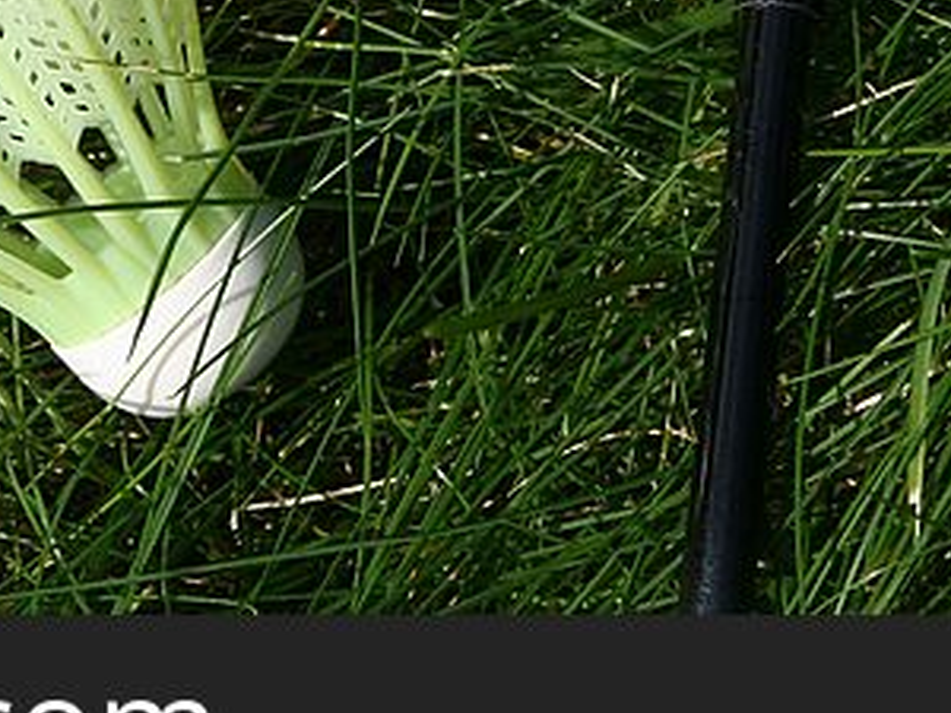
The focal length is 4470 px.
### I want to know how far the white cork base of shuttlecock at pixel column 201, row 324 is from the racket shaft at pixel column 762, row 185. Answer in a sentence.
The estimated distance from the racket shaft at pixel column 762, row 185 to the white cork base of shuttlecock at pixel column 201, row 324 is 0.063 m.

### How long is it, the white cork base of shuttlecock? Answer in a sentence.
At its longest, the white cork base of shuttlecock measures roughly 0.026 m.

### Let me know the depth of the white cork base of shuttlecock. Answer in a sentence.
The image puts the white cork base of shuttlecock at a depth of 0.469 m.

